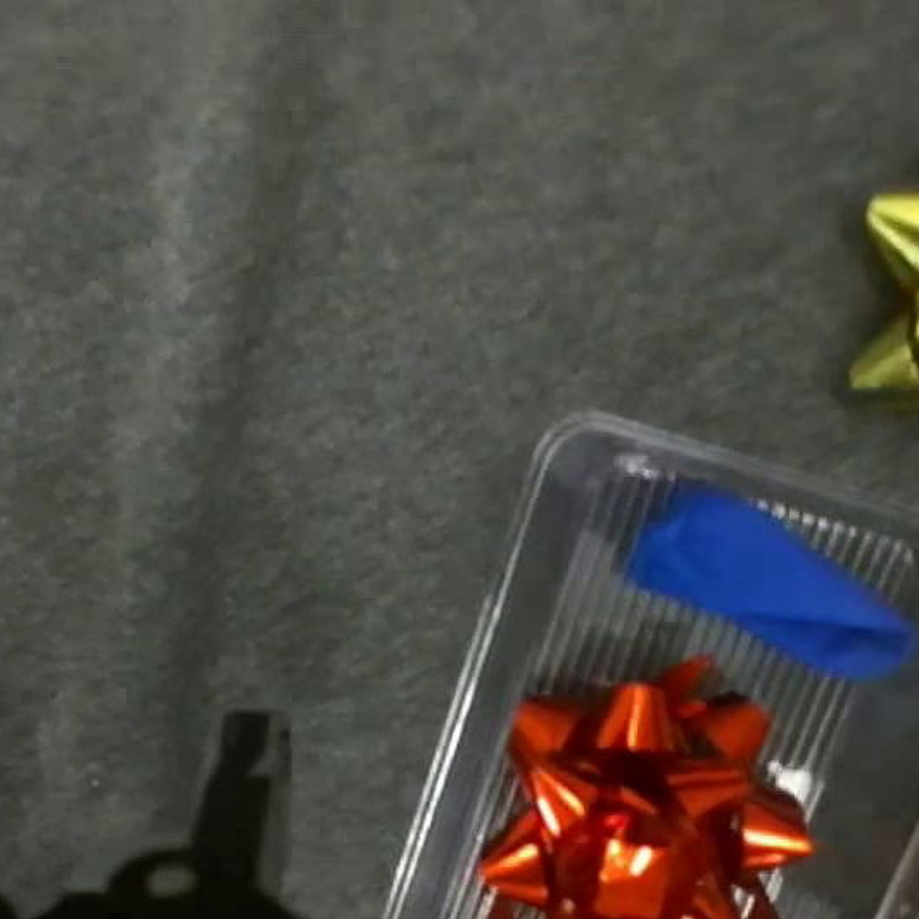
**Sliding a ruler held flat across the picture from its bottom edge upward, which of the blue scrap @ (766, 581) or the shiny red bow @ (641, 849) does the ruler reach first?**
The shiny red bow

**Scanning the photo from top to bottom, do you reach the shiny red bow @ (641, 849) after the blue scrap @ (766, 581)?**
Yes

**If this photo were flipped top to bottom, which half would the blue scrap @ (766, 581) appear in, left or right?**
Right

